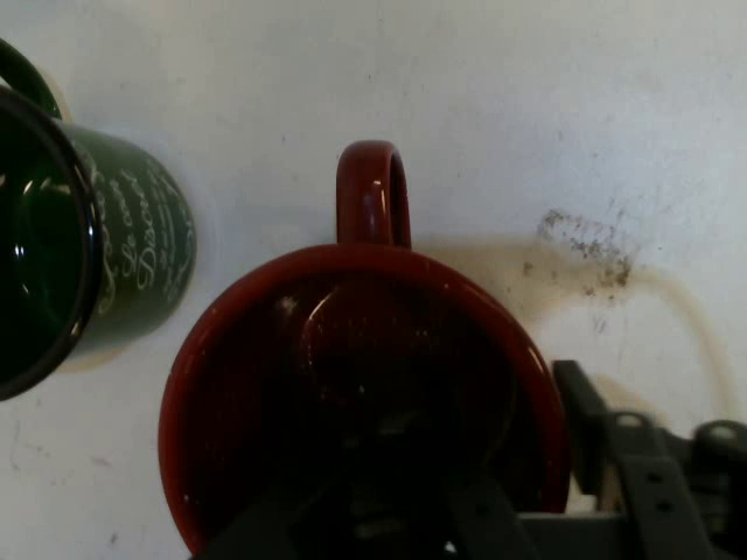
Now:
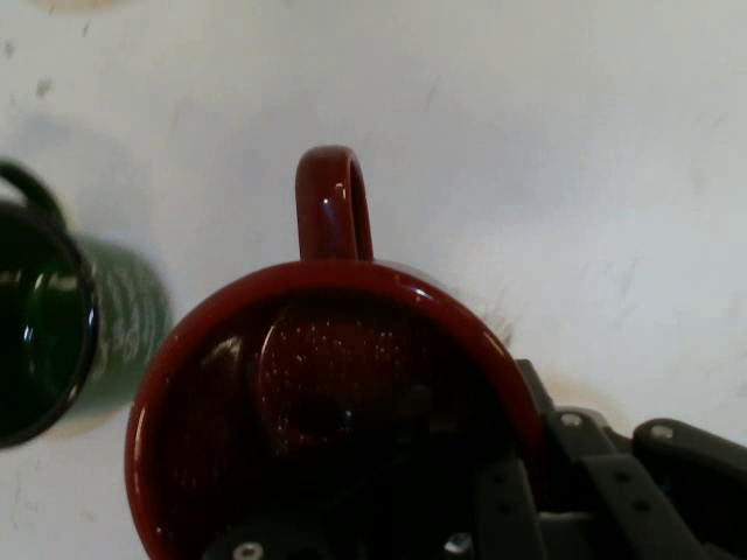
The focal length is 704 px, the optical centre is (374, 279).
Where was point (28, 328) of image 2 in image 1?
[19, 244]
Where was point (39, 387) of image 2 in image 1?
[36, 314]
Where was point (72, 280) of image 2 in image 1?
[67, 188]
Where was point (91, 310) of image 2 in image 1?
[92, 229]
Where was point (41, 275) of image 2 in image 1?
[30, 181]
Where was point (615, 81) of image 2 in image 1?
out of view
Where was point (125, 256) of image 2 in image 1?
[134, 155]
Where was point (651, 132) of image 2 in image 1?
out of view
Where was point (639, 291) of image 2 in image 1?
out of view
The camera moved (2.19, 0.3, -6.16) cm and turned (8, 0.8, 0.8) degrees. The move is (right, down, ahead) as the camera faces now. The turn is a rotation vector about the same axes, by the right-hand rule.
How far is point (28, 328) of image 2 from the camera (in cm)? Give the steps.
Match in image 1: (19, 244)
Lens distortion: small
Without the rotation = (19, 244) rotated by (-8, -0.8, -0.8) degrees = (6, 348)
Parallax in x = 6 - 28 = -22 px
Pixels from centre = 6 - 374 = -368 px
Depth = (focal length * move right - pixels from centre * move ahead) / parallax = (704 * 2.19 - (-368) * (-6.16)) / (-22) = (1541.76 - 2266.88) / (-22) = -725.12 / (-22) = 33.0 cm
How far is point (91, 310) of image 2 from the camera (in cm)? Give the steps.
Match in image 1: (92, 229)
Lens distortion: small
Without the rotation = (92, 229) rotated by (-8, -0.8, -0.8) degrees = (80, 331)
Parallax in y = 331 - 310 = 21 px
Pixels from centre = 331 - 279 = 52 px
Depth = (focal length * move down - pixels from centre * move ahead) / parallax = (704 * 0.3 - 52 * (-6.16)) / 21 = (211.2 - (-320.32)) / 21 = 531.52 / 21 = 25.3 cm
